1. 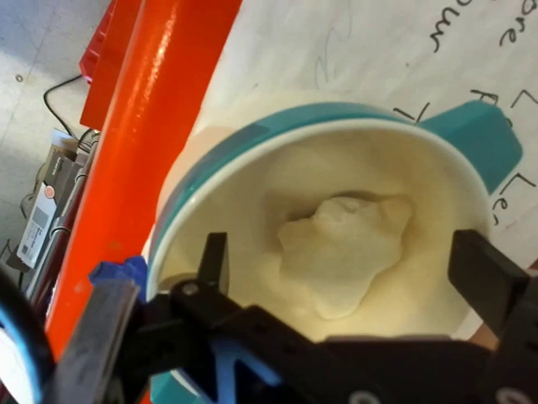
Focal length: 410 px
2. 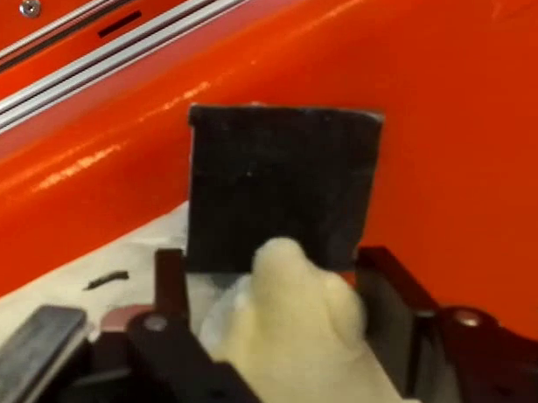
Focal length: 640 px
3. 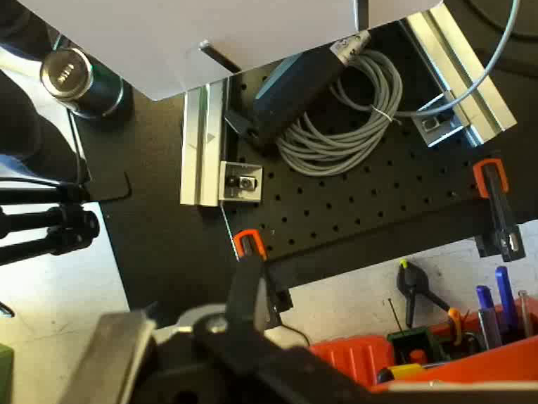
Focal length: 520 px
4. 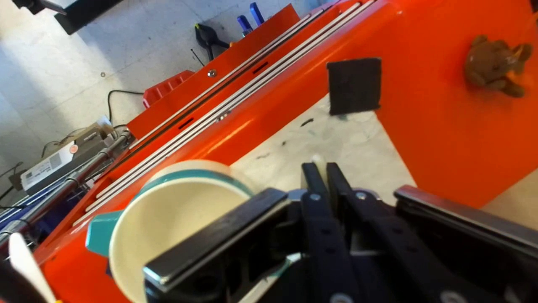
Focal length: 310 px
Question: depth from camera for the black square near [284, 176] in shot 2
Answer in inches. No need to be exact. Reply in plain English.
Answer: 7 inches from the camera.

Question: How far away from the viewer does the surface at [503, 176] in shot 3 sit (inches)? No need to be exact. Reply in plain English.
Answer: About 21 inches.

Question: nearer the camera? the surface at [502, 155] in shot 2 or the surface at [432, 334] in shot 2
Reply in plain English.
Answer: Pretty sure it's the surface at [432, 334] in shot 2.

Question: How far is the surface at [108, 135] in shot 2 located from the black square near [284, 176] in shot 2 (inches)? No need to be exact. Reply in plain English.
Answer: Somewhere around 2 inches.

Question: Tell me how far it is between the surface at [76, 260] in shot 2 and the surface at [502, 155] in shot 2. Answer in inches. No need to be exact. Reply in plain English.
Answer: Close to 5 inches.

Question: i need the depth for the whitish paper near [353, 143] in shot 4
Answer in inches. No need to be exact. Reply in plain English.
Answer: The camera is 12 inches from the whitish paper near [353, 143] in shot 4.

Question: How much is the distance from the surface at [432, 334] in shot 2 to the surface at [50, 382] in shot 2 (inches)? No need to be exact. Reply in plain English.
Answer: My estimate is 3 inches.

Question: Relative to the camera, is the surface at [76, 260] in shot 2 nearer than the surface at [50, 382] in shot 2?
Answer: Nope.

